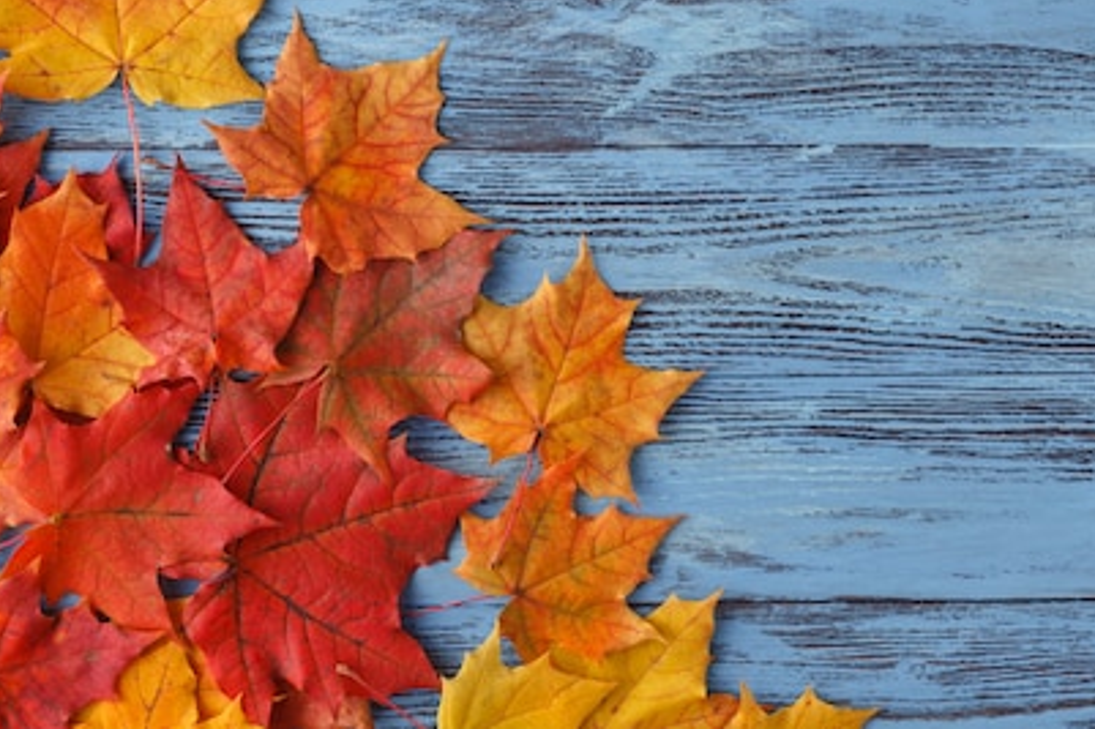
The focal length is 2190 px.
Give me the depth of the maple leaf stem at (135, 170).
The maple leaf stem at (135, 170) sits about 803 mm away.

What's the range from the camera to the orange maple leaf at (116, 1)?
I'd say 784 mm.

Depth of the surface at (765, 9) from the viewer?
Depth: 806 mm.

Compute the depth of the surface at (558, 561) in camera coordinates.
It's about 791 mm away.

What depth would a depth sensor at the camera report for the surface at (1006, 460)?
Somewhere near 806 mm.

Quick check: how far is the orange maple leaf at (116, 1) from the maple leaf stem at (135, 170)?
I get 63 mm.

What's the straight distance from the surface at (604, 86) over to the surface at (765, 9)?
66 mm or so.

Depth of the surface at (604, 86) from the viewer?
Looks like 807 mm.

